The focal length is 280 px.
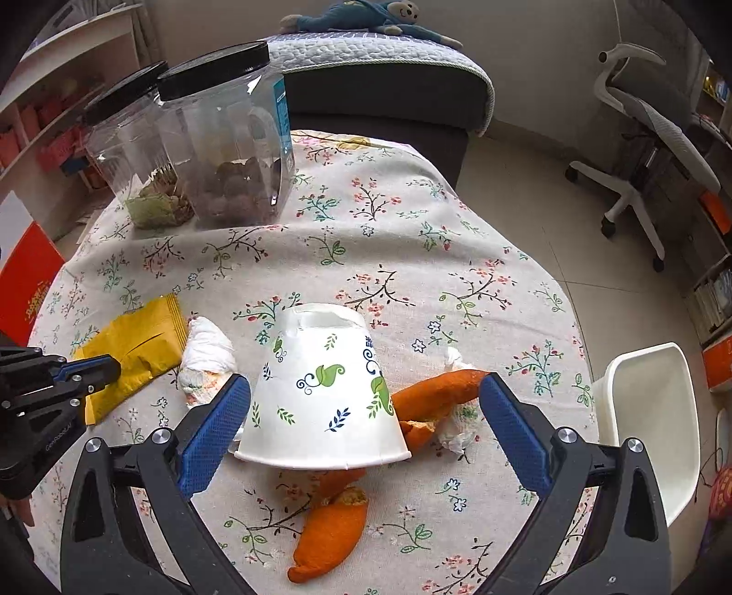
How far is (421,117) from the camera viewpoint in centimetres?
41.6

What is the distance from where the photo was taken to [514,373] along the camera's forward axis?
17.8 centimetres

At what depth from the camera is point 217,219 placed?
233 millimetres

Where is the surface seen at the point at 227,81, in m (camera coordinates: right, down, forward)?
(-0.093, -0.146, 0.129)

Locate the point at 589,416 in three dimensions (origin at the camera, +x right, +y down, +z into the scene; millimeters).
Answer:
(176, 93, 157)

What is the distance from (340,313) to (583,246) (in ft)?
2.82

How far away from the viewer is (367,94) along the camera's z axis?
383 mm

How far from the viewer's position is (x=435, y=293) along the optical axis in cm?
21.3

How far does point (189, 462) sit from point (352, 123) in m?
0.53

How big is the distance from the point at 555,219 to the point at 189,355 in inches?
36.61

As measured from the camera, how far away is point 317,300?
0.668ft

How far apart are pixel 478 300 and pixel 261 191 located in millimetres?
205

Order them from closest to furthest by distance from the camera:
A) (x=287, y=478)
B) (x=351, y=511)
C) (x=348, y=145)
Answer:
(x=351, y=511)
(x=287, y=478)
(x=348, y=145)

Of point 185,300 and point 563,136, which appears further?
point 563,136

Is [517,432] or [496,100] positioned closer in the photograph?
[517,432]

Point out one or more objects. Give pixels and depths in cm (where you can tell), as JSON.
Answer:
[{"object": "stuffed toy", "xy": [366, 18]}, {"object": "office chair", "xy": [659, 119]}, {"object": "paper cup", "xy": [322, 393], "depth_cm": 11.9}, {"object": "bed", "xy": [379, 68], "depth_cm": 33.5}]

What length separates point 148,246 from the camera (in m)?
0.21

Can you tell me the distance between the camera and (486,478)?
5.51 inches
